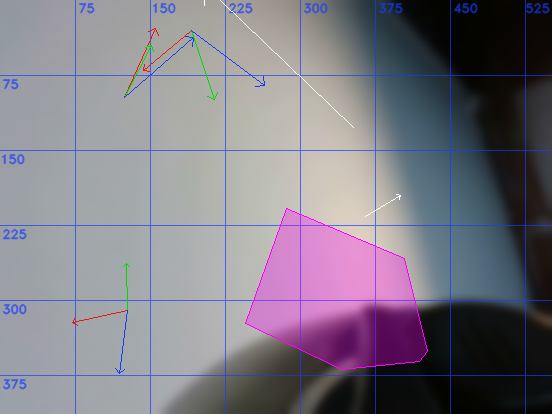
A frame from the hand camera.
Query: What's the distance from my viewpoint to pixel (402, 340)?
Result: 9.4cm
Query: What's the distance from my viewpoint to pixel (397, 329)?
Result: 9.8cm
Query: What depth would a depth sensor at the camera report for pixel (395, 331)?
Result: 9.7cm
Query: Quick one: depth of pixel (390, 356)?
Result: 8.8cm
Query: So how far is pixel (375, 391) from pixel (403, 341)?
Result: 1.7cm
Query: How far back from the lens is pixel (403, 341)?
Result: 9.3cm
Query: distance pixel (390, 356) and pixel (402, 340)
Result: 0.6cm
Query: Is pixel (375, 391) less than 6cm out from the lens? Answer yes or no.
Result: No
